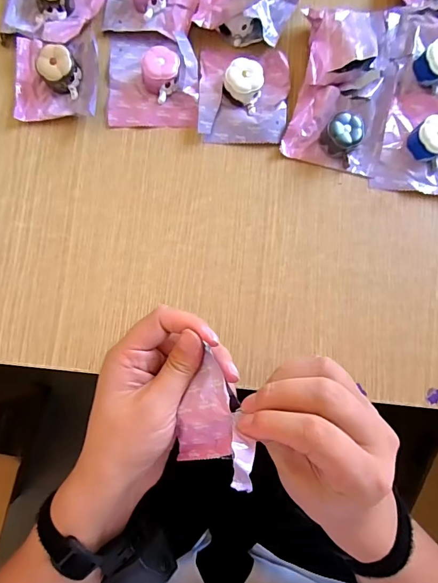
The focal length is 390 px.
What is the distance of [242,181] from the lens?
370mm

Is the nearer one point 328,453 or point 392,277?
point 328,453

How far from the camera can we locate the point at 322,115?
14.93 inches

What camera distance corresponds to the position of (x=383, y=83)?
14.86 inches

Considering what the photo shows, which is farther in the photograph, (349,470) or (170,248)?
(170,248)

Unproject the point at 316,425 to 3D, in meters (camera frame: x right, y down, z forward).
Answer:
(0.052, 0.073, 0.209)

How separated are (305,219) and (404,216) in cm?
9.2

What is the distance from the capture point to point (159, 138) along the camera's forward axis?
0.372m

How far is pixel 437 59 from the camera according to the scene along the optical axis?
37.9 centimetres

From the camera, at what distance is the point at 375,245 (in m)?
0.371

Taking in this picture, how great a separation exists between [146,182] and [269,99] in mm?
137

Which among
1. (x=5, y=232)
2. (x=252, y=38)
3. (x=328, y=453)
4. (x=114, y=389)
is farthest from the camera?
(x=252, y=38)

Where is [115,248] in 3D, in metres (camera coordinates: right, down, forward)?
(-0.094, -0.038, 0.351)

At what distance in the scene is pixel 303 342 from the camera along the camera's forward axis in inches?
13.76

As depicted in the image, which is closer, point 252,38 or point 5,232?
point 5,232

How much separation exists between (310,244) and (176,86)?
18.9cm

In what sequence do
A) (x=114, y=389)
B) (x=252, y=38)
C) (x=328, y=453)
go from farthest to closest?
(x=252, y=38) > (x=114, y=389) > (x=328, y=453)

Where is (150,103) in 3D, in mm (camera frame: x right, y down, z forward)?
(-64, -172, 371)

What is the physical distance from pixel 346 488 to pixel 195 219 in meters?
0.247

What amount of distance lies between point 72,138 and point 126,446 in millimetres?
280

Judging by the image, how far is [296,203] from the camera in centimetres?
37.2

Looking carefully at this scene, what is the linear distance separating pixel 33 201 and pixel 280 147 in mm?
231

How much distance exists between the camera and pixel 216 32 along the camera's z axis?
38.8 cm
